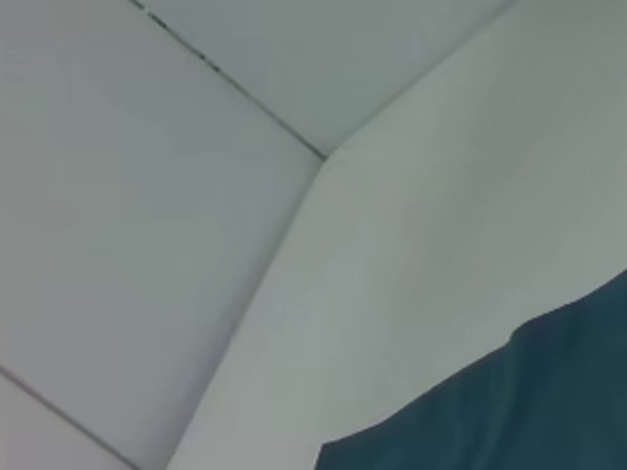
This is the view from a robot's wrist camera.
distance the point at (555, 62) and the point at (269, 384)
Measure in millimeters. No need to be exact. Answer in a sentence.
The distance is about 340 mm.
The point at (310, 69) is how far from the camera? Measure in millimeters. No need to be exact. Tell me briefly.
About 1373 mm.
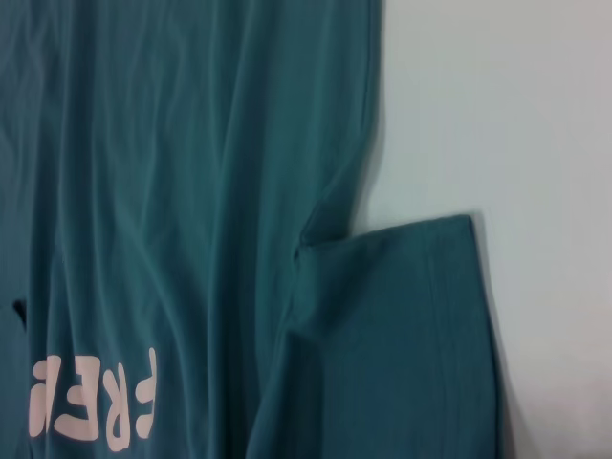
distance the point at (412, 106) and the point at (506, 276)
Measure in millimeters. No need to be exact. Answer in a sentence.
The distance is about 82 mm.
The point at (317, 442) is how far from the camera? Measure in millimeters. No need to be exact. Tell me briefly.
About 249 mm.
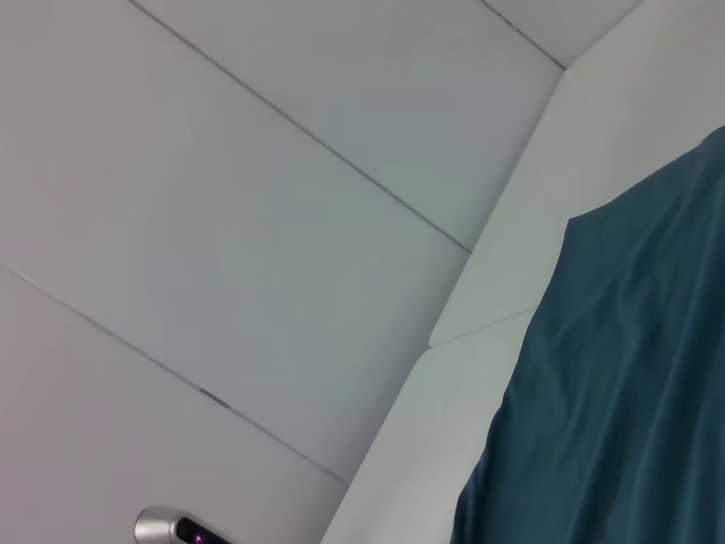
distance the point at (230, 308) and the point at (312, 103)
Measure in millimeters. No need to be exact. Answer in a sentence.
The distance is about 352 mm.
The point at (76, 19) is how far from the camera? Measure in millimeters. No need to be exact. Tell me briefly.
About 985 mm.
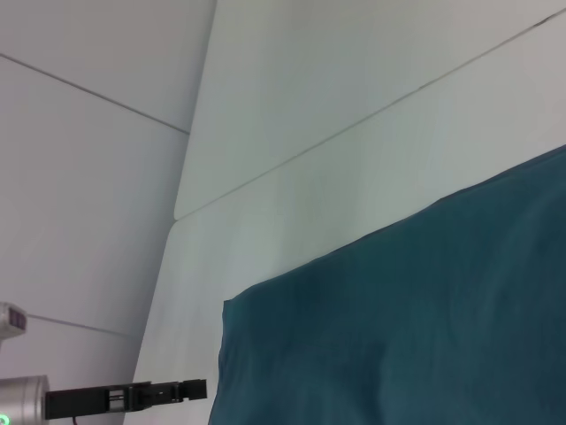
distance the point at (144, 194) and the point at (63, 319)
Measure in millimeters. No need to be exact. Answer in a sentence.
The distance is about 257 mm.
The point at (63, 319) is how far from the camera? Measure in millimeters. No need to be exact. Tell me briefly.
About 901 mm.
